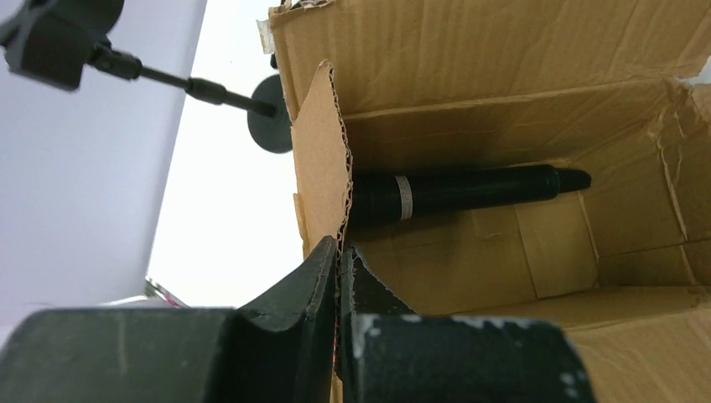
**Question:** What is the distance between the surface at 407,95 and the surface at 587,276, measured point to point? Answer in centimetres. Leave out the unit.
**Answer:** 23.3

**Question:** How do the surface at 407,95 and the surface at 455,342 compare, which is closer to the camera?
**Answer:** surface at 455,342

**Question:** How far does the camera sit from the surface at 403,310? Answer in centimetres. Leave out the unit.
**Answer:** 8.1

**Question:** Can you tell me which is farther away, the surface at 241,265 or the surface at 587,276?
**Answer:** surface at 241,265

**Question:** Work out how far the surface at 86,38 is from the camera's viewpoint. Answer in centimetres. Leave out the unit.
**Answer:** 27.6

